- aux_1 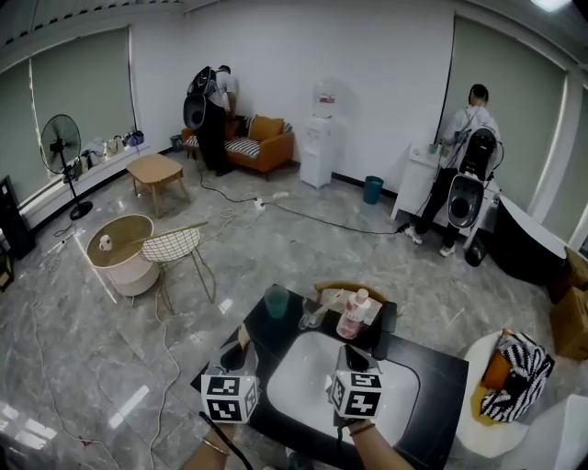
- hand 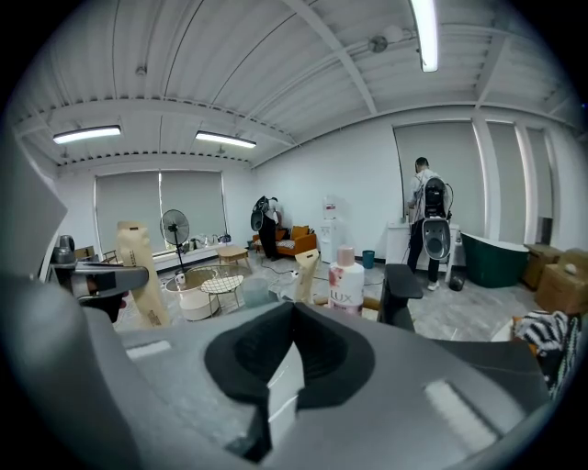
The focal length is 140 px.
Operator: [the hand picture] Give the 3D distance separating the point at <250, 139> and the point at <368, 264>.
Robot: 371 cm.
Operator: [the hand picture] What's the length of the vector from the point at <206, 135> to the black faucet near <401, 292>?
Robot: 290 cm.
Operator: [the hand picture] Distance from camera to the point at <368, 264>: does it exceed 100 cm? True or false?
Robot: True.
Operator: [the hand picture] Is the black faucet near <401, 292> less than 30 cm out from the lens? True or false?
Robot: True.
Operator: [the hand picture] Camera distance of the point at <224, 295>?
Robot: 177 cm.
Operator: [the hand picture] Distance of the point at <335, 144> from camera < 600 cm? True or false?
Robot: True.
